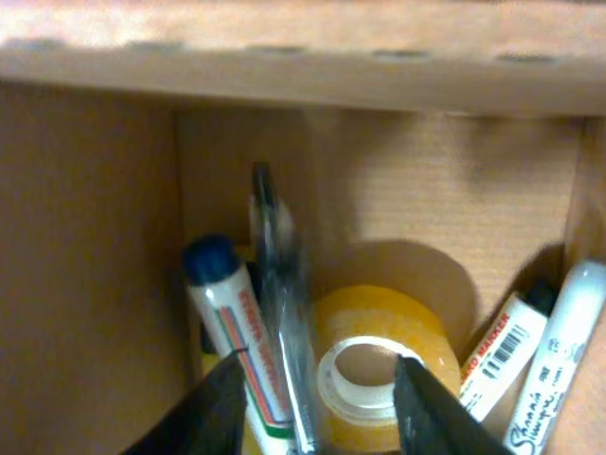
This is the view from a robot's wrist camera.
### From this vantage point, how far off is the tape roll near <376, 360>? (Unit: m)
Approximately 0.151 m.

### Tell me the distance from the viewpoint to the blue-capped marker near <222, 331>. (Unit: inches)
Approximately 4.7 in.

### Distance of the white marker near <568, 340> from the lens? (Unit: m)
Approximately 0.117 m.

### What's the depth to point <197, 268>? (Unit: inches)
Approximately 4.5 in.

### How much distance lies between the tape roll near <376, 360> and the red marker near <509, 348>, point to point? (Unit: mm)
Approximately 46 mm.

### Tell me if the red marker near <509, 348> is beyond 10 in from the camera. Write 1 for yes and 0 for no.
0

